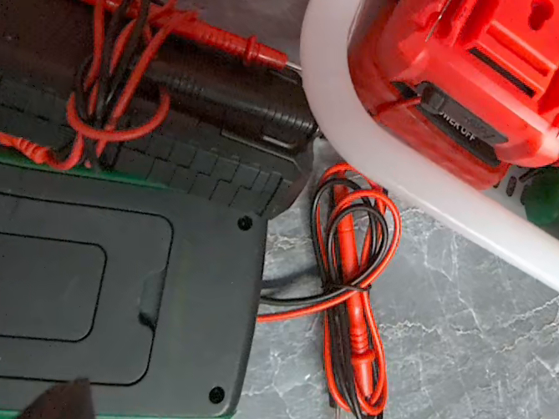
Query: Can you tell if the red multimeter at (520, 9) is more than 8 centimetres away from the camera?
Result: Yep
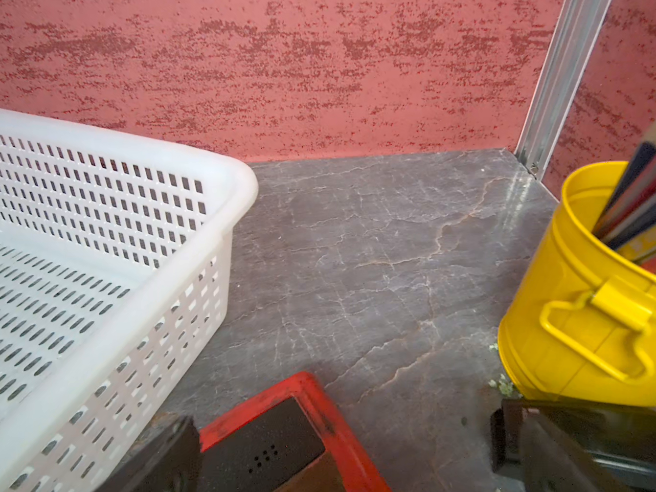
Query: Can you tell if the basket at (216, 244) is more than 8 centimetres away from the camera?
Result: Yep
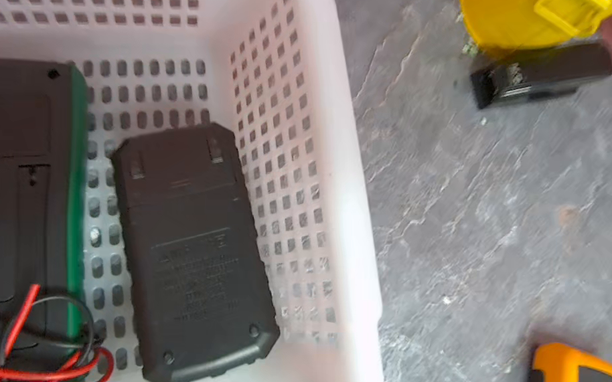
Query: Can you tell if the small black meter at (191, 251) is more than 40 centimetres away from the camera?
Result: Nope
